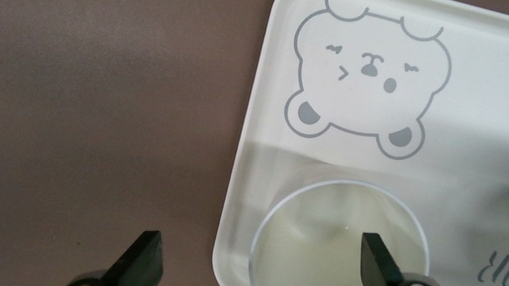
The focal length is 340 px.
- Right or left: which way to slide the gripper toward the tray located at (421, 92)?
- right
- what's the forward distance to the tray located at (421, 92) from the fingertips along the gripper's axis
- about 6.3 cm
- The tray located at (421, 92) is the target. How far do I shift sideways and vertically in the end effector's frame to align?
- right 10.0 cm / up 7.7 cm
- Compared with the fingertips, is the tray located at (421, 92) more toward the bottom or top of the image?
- top
